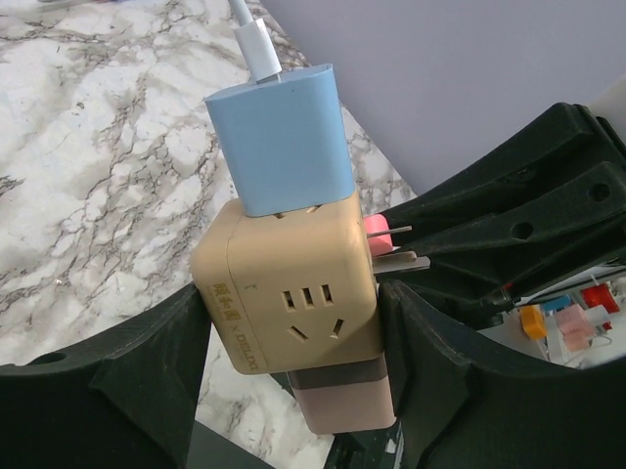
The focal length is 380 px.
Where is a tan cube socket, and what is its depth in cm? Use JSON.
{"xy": [286, 283], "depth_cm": 12.3}
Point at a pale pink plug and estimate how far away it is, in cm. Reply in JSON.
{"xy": [381, 244], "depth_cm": 18.5}
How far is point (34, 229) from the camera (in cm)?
29.6
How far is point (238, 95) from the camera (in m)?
0.118
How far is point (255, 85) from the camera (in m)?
0.123
